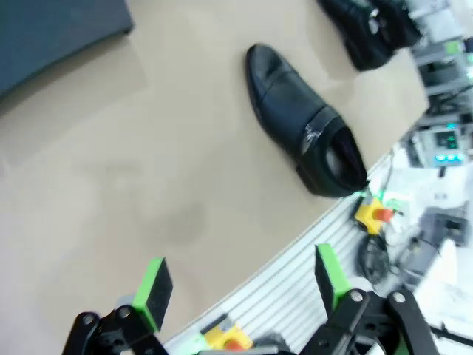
The camera sees the black dress shoe @ [309, 129] at a depth of 359 millimeters.
To fit around the black dress shoe @ [309, 129], the fingers should spread 95 millimeters.
